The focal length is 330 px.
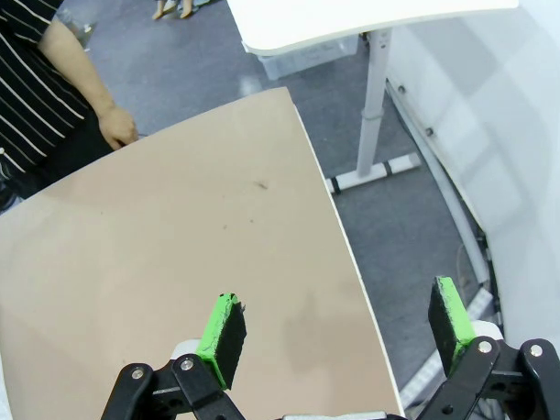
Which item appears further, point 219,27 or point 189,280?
point 219,27

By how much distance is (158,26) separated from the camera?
6.020 feet

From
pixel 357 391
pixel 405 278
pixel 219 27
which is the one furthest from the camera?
pixel 219 27

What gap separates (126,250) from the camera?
1.282 feet

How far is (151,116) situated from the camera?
5.124ft

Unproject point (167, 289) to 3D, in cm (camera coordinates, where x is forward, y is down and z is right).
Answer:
(37.7, 9.5, -13.6)

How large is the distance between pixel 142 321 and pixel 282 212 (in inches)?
8.69

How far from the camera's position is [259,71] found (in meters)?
1.675

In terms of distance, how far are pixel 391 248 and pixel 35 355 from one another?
3.535ft

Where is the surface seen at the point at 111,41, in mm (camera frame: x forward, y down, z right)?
(1795, -1112, -1104)

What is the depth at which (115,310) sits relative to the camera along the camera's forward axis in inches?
14.32

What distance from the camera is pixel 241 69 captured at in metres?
1.678

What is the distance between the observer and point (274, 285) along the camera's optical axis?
1.260ft

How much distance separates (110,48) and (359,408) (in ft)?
7.402

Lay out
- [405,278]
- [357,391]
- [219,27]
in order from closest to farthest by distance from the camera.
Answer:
[357,391]
[405,278]
[219,27]

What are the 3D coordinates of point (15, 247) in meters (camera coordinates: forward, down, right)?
(0.382, 0.053, -0.395)

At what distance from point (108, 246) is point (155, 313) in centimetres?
10.9

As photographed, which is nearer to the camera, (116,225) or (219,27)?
(116,225)

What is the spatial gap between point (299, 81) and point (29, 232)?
4.848 feet

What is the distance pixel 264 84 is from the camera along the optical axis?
164.2 centimetres

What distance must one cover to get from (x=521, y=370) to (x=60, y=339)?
1.533 ft

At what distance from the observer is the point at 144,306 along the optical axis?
368 mm

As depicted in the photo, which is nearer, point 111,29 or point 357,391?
point 357,391
